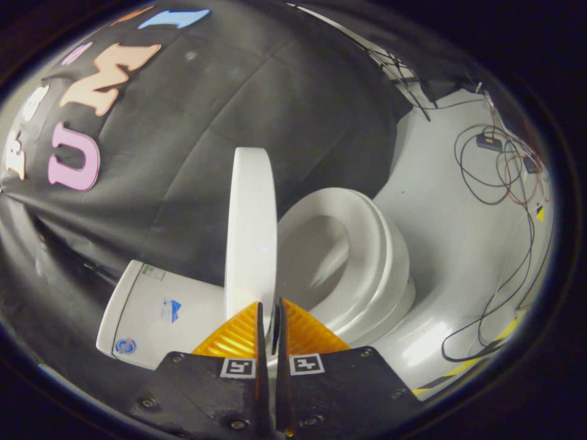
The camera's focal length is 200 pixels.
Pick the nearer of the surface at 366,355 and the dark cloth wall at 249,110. The surface at 366,355.
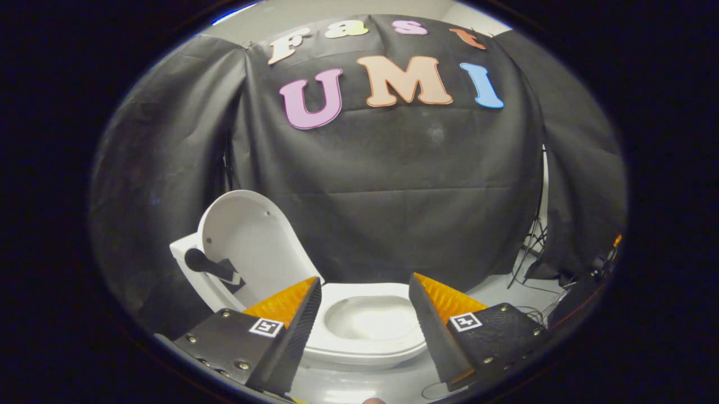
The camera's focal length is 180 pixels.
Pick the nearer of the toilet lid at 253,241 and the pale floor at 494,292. The toilet lid.
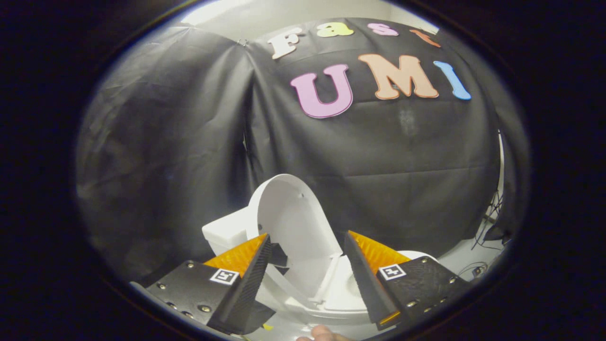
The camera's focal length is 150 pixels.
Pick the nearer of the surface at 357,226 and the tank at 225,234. The tank at 225,234.
